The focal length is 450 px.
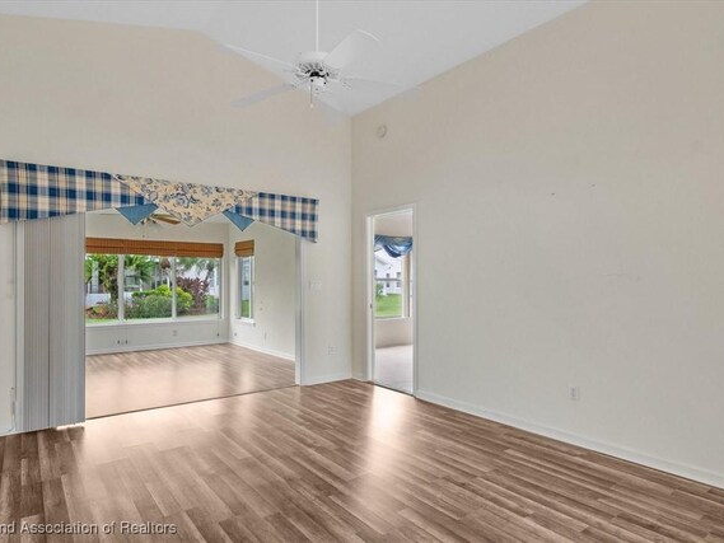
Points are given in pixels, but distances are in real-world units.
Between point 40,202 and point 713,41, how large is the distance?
527 centimetres

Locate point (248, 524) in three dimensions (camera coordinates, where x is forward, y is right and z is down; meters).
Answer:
(2.46, -0.62, 1.39)

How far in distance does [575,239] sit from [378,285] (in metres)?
5.43

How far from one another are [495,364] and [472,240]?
1.22 m

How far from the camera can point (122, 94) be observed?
4.40m

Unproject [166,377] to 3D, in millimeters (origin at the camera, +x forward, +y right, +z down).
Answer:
(6007, -2636, 1419)

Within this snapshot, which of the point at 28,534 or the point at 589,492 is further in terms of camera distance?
the point at 589,492

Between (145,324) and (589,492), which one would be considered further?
(145,324)

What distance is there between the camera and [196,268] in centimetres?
903

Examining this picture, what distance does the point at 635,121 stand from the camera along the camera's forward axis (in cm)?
338

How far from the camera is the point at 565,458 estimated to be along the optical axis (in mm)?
3421

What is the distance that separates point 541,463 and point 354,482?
55.0 inches

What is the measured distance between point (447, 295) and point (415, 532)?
270 centimetres

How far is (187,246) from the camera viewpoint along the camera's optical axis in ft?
28.6

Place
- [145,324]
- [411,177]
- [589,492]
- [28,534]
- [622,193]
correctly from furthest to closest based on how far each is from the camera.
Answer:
1. [145,324]
2. [411,177]
3. [622,193]
4. [589,492]
5. [28,534]

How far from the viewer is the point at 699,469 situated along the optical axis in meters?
3.06

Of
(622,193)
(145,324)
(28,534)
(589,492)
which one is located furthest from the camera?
(145,324)

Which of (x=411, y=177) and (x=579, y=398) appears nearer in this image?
(x=579, y=398)

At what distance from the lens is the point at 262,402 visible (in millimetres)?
4841

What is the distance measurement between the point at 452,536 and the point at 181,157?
4.23 meters

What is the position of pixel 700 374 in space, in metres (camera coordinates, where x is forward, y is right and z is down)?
(3.08, 2.27, 0.69)

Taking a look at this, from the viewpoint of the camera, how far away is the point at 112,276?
8207mm

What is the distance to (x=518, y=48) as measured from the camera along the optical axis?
13.5 ft
